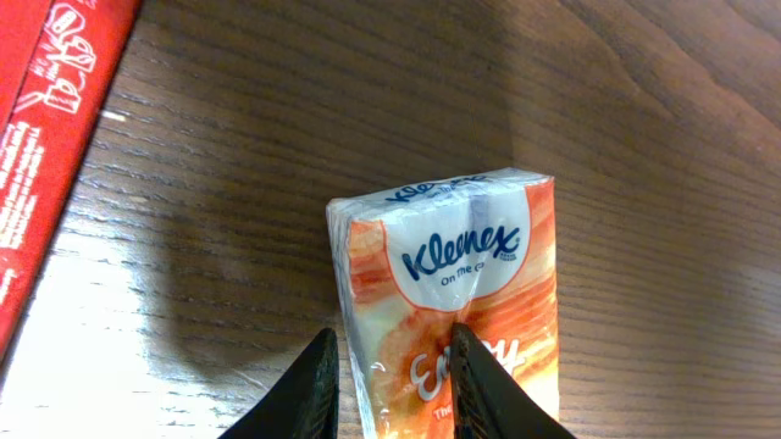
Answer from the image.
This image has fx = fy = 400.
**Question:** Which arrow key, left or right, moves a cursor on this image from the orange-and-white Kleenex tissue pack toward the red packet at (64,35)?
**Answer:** left

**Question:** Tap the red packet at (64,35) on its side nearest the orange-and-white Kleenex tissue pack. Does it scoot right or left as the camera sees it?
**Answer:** left

